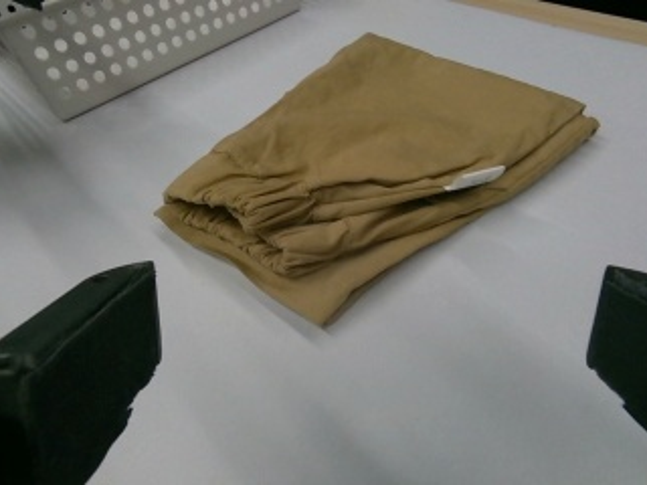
Input: Depth-wise, the basket at (122, 47) or the garment at (387, 160): which comes first?
Output: garment
Input: Nearer to camera: the spot at (520, 39), or the label at (474, 178)?
Output: label at (474, 178)
Input: camera to the spot at (79, 237) longer than camera to the spot at (162, 435)? Reply YES or NO.
Output: YES
Input: Along the camera's viewing axis, how much farther is the spot at (294, 106) than the spot at (73, 356)? In cm, please. Digits only.
Output: 22.7
Input: Taking depth into account, what's the distance between the garment at (387, 160) and the spot at (290, 108)? In cm, please. Digits only.
Output: 8.3
Input: In the actual world, the label at (474, 178) is how far from the spot at (73, 356)? In cm, please. Digits only.
Output: 18.8
Input: How far off is the spot at (290, 108) from whoever took this picture? In cm, please. Digits only.
Output: 28.8
Input: Find the depth of the spot at (174, 174). In cm, please. Digits only.
Output: 29.7
